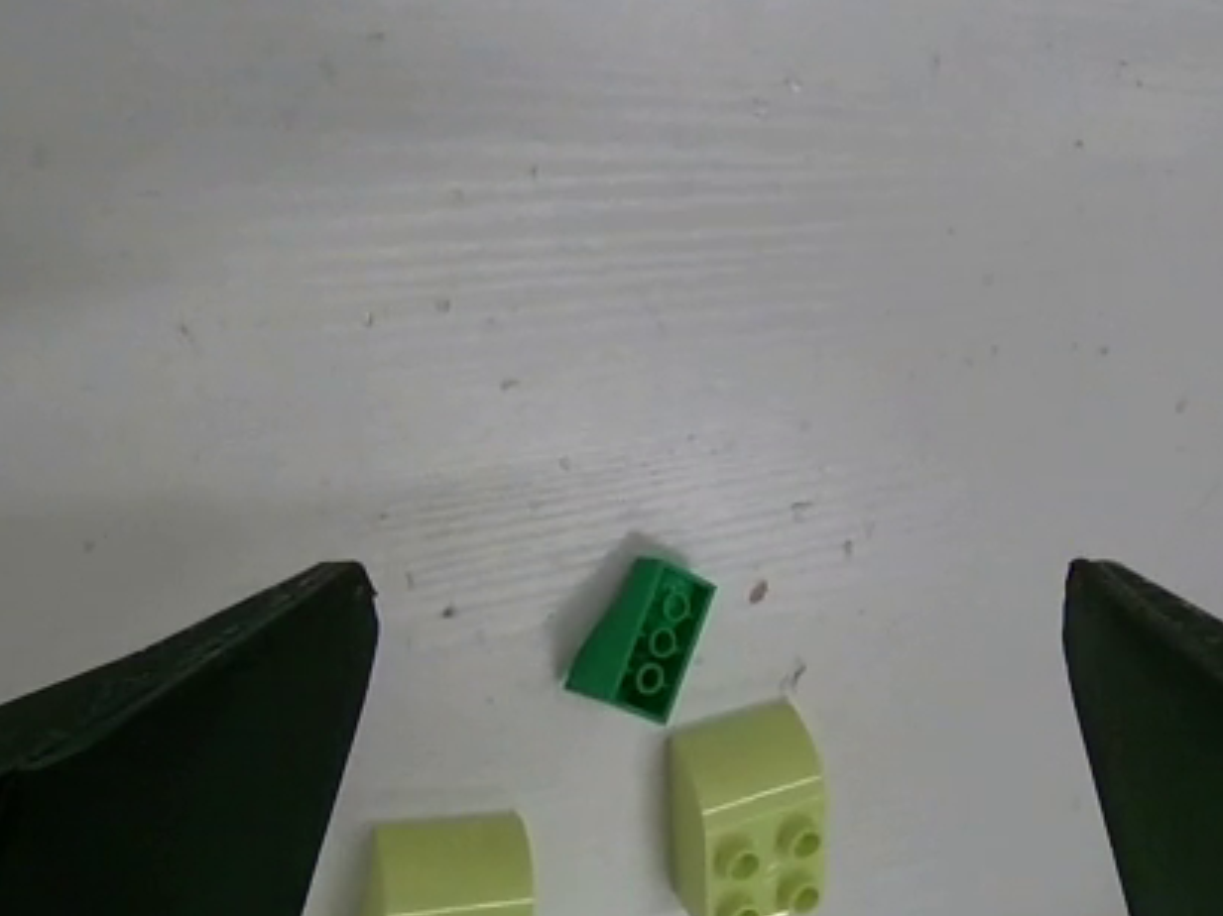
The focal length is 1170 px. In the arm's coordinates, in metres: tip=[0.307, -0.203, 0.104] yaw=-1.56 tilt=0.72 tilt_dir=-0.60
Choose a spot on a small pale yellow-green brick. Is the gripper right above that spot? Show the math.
Small pale yellow-green brick: pixel (742, 771)
Where the gripper would land: (515, 415)
Error right in the image: about 0.044 m
Error up in the image: about -0.088 m
Image right, in the arm's axes = (cos(yaw), sin(yaw)) = (cos(-1.56), sin(-1.56)) = (0.011, -1.000)
Image up, in the arm's axes = (-sin(yaw), cos(yaw)) = (1.000, 0.011)
Move = error right * image right + error up * image up = 0.044 * (0.011, -1.000) + (-0.088) * (1.000, 0.011) = (-0.088, -0.045) m
Goal = tip + move = (0.307, -0.203) + (-0.088, -0.045) = (0.219, -0.248) m
Length of the move = sqrt((-0.088)^2 + (-0.045)^2) = 0.099 m
Lined up (within 0.02 m)? 0.099 >= 0.02, so no
